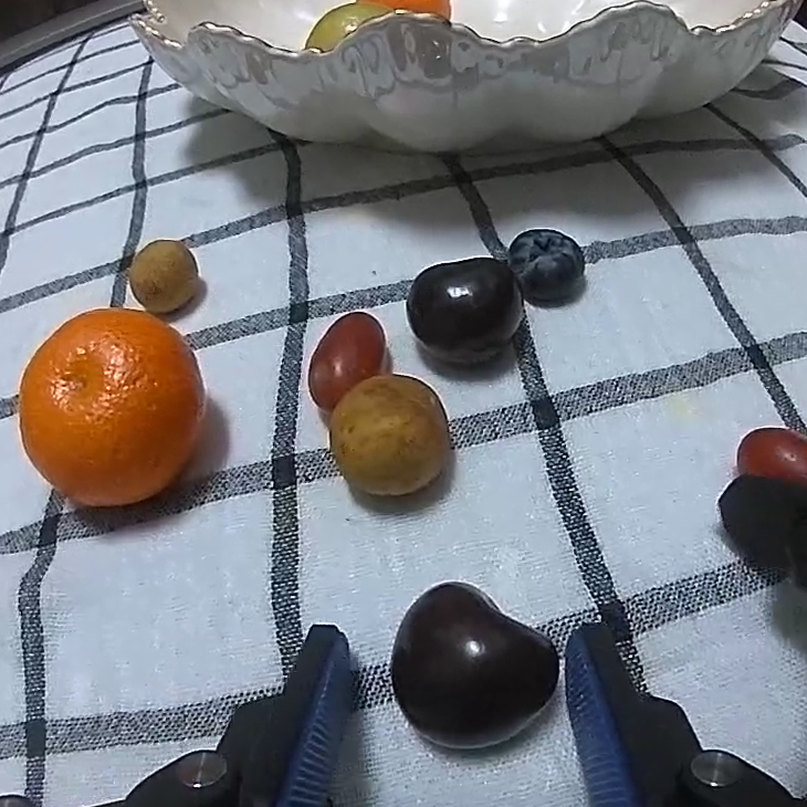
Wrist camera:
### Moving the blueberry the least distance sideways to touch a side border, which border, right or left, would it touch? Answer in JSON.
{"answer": "right"}

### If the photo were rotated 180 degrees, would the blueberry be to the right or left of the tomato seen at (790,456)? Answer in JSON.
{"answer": "right"}

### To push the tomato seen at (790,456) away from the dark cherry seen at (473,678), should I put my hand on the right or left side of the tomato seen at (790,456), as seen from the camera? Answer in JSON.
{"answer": "left"}

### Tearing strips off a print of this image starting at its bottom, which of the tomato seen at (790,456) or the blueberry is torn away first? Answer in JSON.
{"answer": "the tomato"}

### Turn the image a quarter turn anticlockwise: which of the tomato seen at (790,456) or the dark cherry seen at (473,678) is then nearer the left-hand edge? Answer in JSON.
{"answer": "the tomato"}

